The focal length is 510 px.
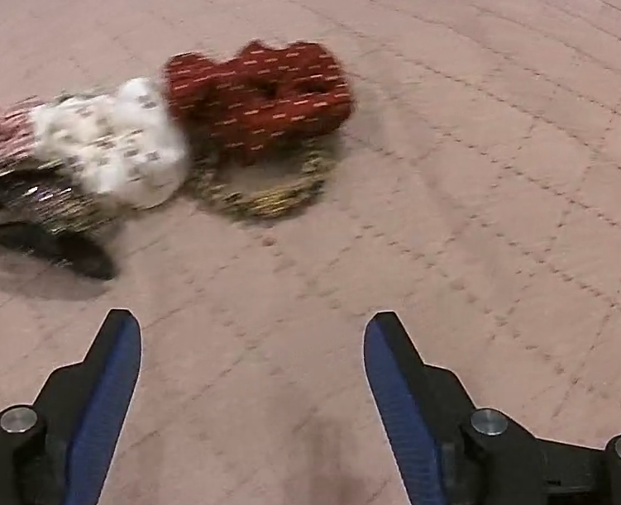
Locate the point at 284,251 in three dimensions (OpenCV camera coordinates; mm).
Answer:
(-10, 0, 206)

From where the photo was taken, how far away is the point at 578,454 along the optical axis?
77mm

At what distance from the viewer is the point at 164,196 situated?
0.223m

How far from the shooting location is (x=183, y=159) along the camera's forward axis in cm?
21.7

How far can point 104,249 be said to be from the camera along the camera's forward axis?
217mm

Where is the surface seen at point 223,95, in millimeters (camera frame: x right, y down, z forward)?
(-36, -66, 205)

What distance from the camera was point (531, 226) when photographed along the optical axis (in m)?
0.193

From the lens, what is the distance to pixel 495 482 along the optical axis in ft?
0.226

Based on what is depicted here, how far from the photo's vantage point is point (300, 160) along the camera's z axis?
0.756 feet

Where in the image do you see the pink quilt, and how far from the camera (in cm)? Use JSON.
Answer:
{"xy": [508, 197], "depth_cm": 20.2}

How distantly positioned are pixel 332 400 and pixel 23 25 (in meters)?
0.407

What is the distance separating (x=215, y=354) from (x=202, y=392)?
0.016 metres

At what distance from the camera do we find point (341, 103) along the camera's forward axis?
210 mm

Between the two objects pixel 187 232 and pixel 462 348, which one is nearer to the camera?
pixel 462 348

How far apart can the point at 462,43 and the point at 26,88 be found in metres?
0.290

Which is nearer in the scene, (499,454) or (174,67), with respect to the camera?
(499,454)

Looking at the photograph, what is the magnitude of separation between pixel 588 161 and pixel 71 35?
1.178ft
